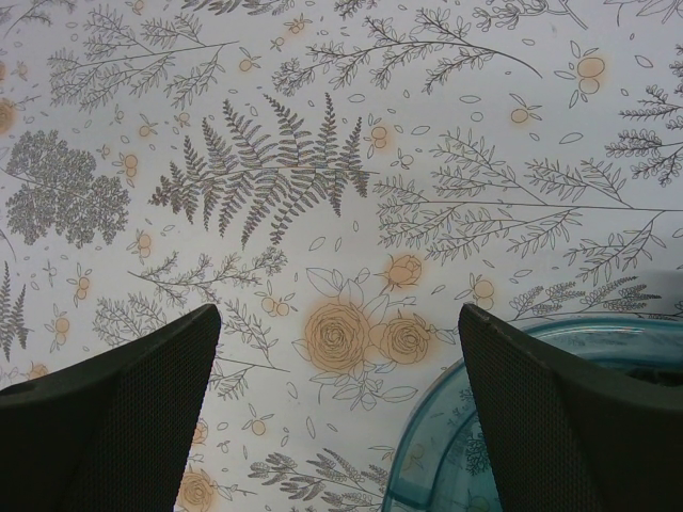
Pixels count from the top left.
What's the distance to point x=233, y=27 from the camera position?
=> 28.3 centimetres.
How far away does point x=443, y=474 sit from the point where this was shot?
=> 15.4 centimetres.
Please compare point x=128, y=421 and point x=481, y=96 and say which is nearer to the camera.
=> Point x=128, y=421.
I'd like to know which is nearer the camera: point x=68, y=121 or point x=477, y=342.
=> Point x=477, y=342.
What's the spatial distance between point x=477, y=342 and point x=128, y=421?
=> 9.6 centimetres.
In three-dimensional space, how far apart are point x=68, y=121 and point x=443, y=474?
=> 35.2 centimetres.
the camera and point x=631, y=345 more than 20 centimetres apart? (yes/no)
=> No.
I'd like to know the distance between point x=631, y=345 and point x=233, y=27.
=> 29.2 centimetres.
